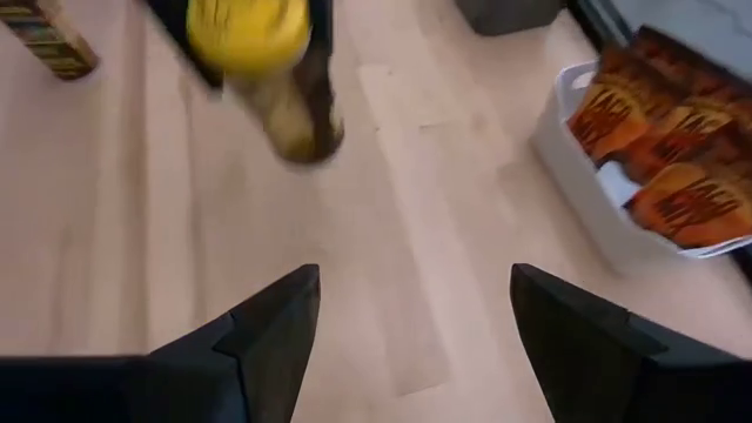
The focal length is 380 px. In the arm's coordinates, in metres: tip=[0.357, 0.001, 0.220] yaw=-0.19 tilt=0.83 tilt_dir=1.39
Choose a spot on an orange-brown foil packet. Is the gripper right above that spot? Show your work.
Orange-brown foil packet: pixel (690, 206)
Going straight down, the gripper lands at: (394, 360)
Gap right in the image ≈ 0.245 m
Gap up in the image ≈ 0.113 m
Image right, in the arm's axes = (cos(yaw), sin(yaw)) = (cos(-0.19), sin(-0.19)) = (0.982, -0.189)
Image up, in the arm's axes = (-sin(yaw), cos(yaw)) = (0.189, 0.982)
Move = gap right * image right + gap up * image up = 0.245 * (0.982, -0.189) + 0.113 * (0.189, 0.982) = (0.262, 0.065) m
Goal = tip + move = (0.357, 0.001) + (0.262, 0.065) = (0.619, 0.066) m
Distance to move = sqrt(0.262^2 + 0.065^2) = 0.270 m
Lined up (within 0.02 m)? 0.270 >= 0.02, so no
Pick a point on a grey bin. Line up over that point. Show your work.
Grey bin: pixel (495, 24)
Going straight down, the gripper lands at: (394, 360)
Gap right in the image ≈ 0.129 m
Gap up in the image ≈ 0.380 m
Image right, in the arm's axes = (cos(yaw), sin(yaw)) = (cos(-0.19), sin(-0.19)) = (0.982, -0.189)
Image up, in the arm's axes = (-sin(yaw), cos(yaw)) = (0.189, 0.982)
Move = gap right * image right + gap up * image up = 0.129 * (0.982, -0.189) + 0.380 * (0.189, 0.982) = (0.198, 0.349) m
Goal = tip + move = (0.357, 0.001) + (0.198, 0.349) = (0.555, 0.350) m
Distance to move = sqrt(0.198^2 + 0.349^2) = 0.401 m
Lined up before the move (within 0.02 m)? 0.401 >= 0.02, so no
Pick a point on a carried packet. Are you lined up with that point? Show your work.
Carried packet: pixel (630, 98)
Going straight down, the gripper lands at: (394, 360)
Gap right in the image ≈ 0.199 m
Gap up in the image ≈ 0.196 m
Image right, in the arm's axes = (cos(yaw), sin(yaw)) = (cos(-0.19), sin(-0.19)) = (0.982, -0.189)
Image up, in the arm's axes = (-sin(yaw), cos(yaw)) = (0.189, 0.982)
Move = gap right * image right + gap up * image up = 0.199 * (0.982, -0.189) + 0.196 * (0.189, 0.982) = (0.232, 0.155) m
Goal = tip + move = (0.357, 0.001) + (0.232, 0.155) = (0.589, 0.156) m
Distance to move = sqrt(0.232^2 + 0.155^2) = 0.279 m
Lined up (within 0.02 m)? 0.279 >= 0.02, so no
